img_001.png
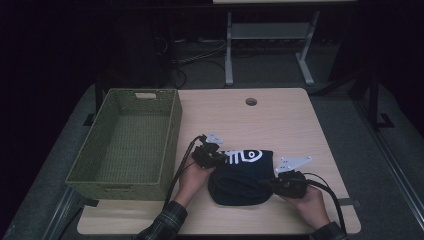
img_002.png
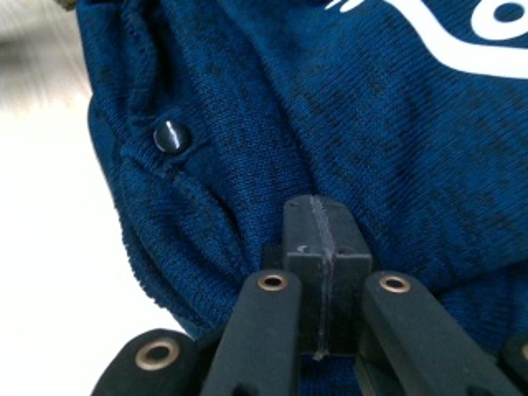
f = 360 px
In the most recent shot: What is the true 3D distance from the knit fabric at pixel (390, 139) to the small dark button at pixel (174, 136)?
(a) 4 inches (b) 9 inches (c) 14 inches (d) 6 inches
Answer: (a)
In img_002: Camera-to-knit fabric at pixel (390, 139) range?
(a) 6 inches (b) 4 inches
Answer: (b)
